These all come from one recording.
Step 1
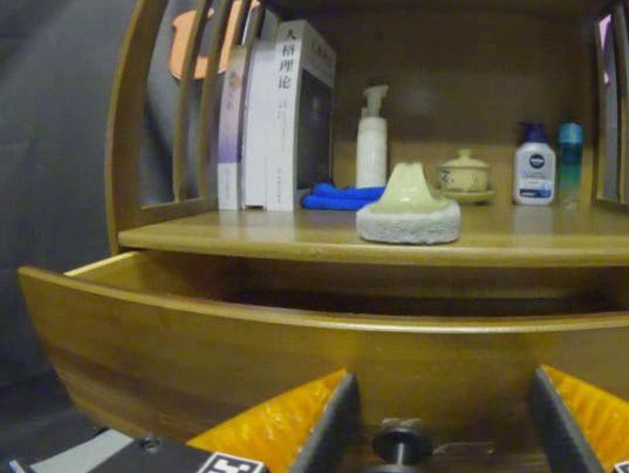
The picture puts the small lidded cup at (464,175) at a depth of 46.8cm.
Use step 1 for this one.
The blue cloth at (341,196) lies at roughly 45.7cm from the camera.
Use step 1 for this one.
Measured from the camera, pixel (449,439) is 14.2cm away.
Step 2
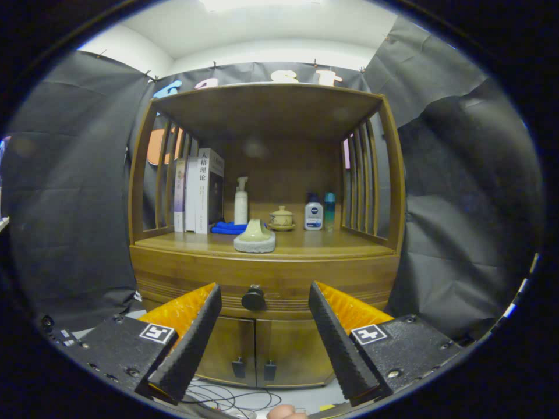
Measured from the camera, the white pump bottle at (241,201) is 61.4cm away.
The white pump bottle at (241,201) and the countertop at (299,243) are 28.9cm apart.
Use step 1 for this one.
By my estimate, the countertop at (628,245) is 20.8cm from the camera.
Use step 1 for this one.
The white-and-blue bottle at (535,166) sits 47.1cm from the camera.
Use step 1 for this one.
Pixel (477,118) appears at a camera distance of 51.9cm.
